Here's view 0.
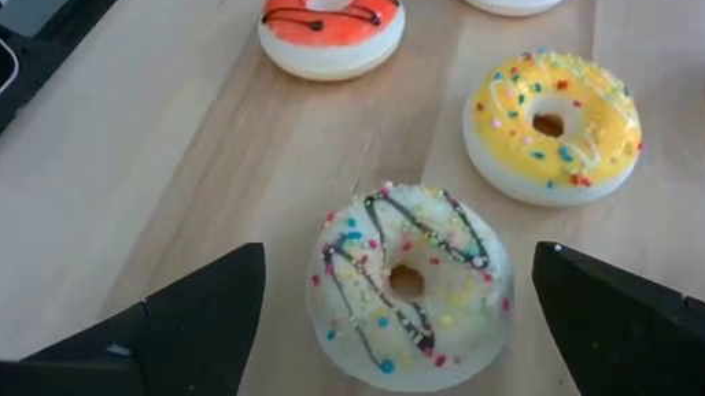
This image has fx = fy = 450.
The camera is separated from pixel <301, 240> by 12.5 cm.
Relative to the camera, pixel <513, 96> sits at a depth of 12.2 cm.
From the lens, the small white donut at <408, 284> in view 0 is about 10.4 cm away.
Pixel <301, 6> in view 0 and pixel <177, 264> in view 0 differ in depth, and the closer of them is pixel <177, 264> in view 0.
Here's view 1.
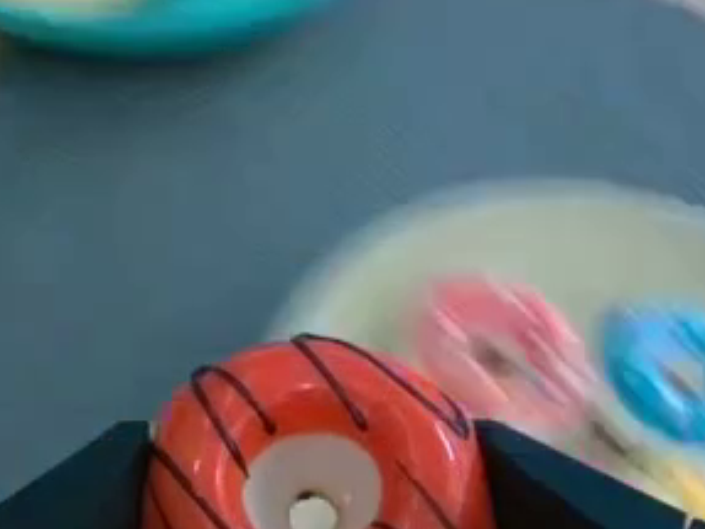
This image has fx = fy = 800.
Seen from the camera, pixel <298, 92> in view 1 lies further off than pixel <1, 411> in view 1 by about 10.0 cm.
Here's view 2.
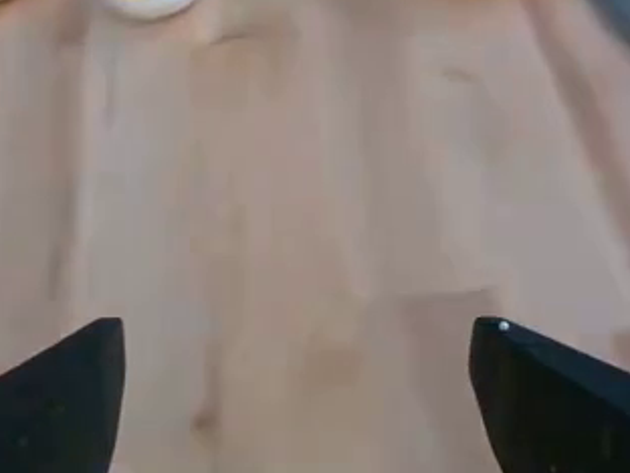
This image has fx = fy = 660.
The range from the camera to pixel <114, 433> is 9.6 cm.
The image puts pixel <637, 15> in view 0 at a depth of 16.0 cm.
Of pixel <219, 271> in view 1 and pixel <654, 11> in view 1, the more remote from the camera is pixel <654, 11> in view 1.
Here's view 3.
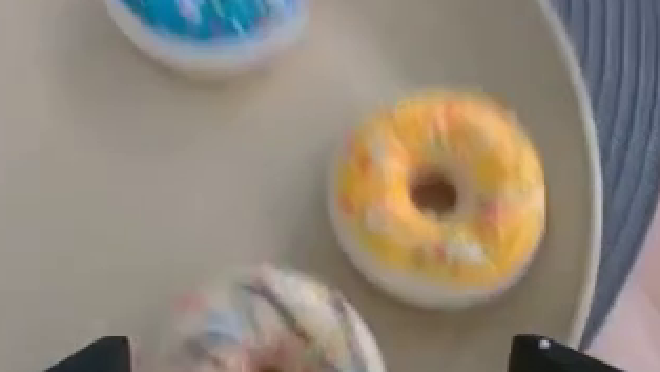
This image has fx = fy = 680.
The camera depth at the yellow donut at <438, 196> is 16.2 cm.
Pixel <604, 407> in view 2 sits 7.7 cm from the camera.
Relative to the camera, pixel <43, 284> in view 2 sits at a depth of 21.6 cm.
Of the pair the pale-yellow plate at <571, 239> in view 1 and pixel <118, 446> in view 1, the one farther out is the pale-yellow plate at <571, 239> in view 1.
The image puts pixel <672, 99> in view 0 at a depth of 14.0 cm.
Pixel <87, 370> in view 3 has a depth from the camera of 8.7 cm.
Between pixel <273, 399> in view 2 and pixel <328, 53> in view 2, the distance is 13.7 cm.
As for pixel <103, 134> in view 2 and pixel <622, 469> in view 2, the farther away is pixel <103, 134> in view 2.
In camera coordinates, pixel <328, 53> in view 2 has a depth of 26.0 cm.
